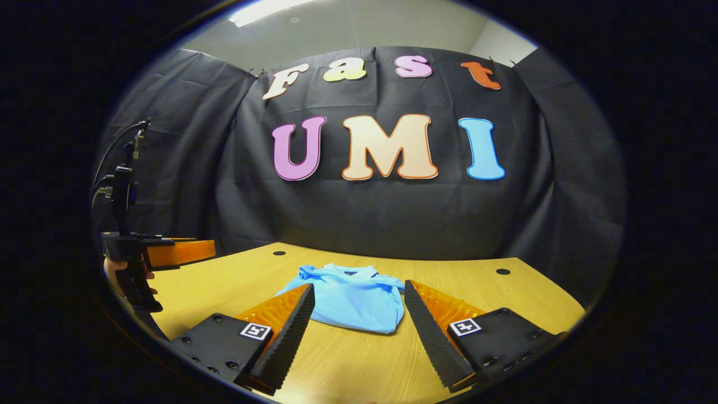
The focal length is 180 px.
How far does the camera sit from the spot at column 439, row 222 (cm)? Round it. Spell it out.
sixty centimetres
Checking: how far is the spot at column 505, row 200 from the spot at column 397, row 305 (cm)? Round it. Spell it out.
fifty-eight centimetres
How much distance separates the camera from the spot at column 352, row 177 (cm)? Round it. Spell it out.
sixty-seven centimetres
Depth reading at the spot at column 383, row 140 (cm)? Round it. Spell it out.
sixty-four centimetres
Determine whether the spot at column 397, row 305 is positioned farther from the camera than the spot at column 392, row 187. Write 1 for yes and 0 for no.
0
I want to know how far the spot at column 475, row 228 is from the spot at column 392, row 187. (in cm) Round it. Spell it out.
thirty-six centimetres
